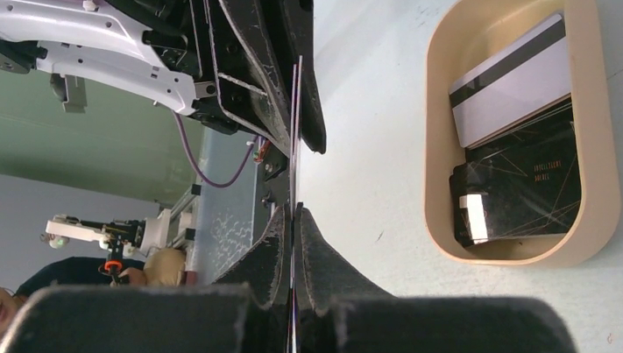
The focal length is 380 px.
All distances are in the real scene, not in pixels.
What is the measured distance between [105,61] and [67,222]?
0.70m

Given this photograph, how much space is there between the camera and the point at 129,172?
2022 millimetres

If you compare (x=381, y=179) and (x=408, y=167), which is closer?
(x=408, y=167)

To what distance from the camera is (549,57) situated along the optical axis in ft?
0.76

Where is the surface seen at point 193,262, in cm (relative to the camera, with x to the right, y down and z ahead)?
(-28.9, 20.9, 91.4)

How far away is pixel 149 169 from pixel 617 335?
6.883 ft

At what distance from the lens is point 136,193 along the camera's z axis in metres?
2.20

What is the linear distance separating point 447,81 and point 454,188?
0.09 m

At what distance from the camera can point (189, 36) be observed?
1.028 feet

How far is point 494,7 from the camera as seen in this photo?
27.6 cm

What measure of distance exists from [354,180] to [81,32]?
30.9 cm

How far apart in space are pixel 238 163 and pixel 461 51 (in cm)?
54.4

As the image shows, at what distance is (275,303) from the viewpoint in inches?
2.42

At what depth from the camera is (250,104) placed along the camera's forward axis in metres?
0.23

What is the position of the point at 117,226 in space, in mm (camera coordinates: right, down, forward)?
(-598, 154, 1143)

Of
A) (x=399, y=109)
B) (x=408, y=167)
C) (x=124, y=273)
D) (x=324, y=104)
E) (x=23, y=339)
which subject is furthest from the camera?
(x=124, y=273)

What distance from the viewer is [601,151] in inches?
7.68

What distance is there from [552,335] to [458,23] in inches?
11.95

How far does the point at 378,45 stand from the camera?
1.420 feet

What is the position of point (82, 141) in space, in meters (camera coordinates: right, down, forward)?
(-1.115, -0.171, 1.786)

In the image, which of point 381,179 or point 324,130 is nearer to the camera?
point 324,130

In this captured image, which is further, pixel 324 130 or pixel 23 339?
pixel 324 130

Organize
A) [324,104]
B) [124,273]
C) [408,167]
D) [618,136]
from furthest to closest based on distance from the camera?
[124,273], [324,104], [408,167], [618,136]
